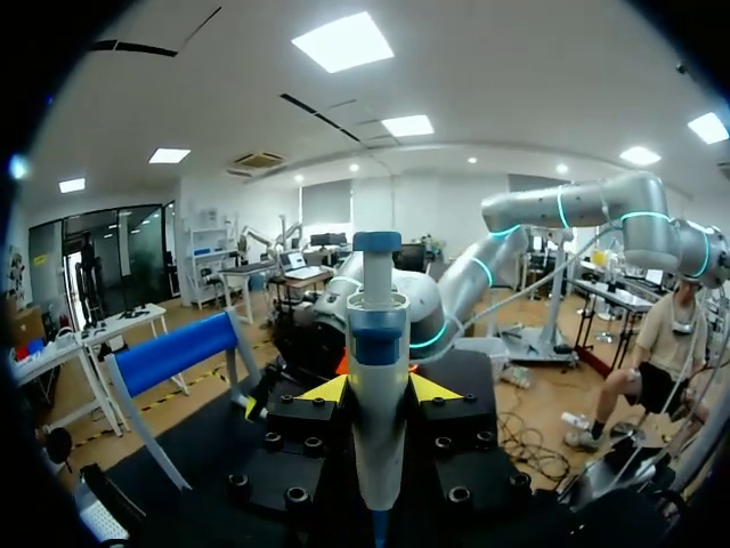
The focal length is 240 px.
Let me know the depth of pixel (366, 184). Report lengths in m. Digits only. 5.50
Depth to pixel (294, 283), please. Report lengths in m. Digits only. 2.11
Pixel (503, 163) is how far from the camera? Report lengths in m. Digits only. 3.77
